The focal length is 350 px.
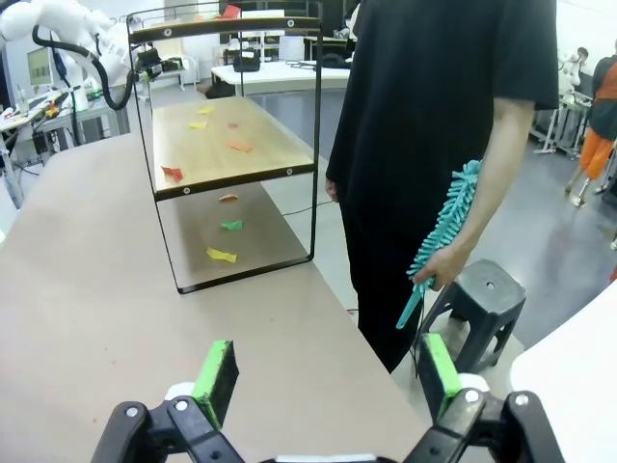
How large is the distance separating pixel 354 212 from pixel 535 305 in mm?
1496

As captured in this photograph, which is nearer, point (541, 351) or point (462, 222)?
point (541, 351)

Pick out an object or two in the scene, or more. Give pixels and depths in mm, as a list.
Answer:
- teal duster (448, 232): 626 mm
- shelf (228, 146): 485 mm
- grey stool (477, 294): 1104 mm

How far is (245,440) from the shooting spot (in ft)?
1.00

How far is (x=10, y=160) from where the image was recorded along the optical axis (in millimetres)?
1844

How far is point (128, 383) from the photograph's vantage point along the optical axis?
0.34m

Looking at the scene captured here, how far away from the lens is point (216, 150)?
0.47 metres

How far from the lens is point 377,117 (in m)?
0.62

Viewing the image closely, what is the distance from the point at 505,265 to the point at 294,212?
53.80 inches

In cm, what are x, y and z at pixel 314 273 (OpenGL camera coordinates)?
(1.2, -5.0, -51.0)

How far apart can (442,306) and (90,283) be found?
1179 mm

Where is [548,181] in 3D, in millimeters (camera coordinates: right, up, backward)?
(2469, 589, -2923)

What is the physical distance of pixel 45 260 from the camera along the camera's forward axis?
507 millimetres

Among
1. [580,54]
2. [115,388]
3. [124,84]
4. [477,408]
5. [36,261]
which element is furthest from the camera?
[580,54]

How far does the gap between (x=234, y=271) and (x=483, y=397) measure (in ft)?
1.48

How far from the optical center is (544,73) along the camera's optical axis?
0.40 m

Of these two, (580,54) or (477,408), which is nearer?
(477,408)

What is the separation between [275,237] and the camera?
58.2 cm
